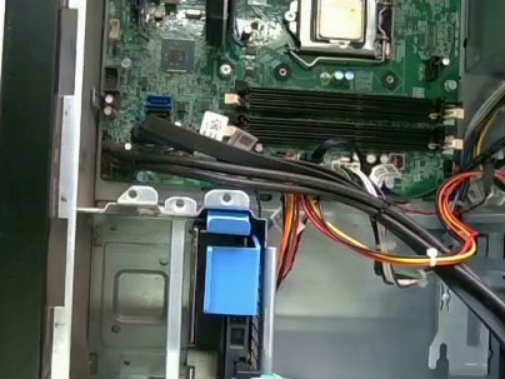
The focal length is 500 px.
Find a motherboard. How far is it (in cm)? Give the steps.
Position in the image: (276, 31)
Opposite edges: (106, 34), (461, 54)
Span in pixels = √((461 - 106)² + (54 - 34)²) = 356 px
Actual span ≈ 24.6 cm
Depth = focal length × actual span / span in pixels = 500 × 24.6 / 356 = 34.6 cm
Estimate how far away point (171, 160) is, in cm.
26.9
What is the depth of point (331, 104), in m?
0.33
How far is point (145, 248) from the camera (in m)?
0.34
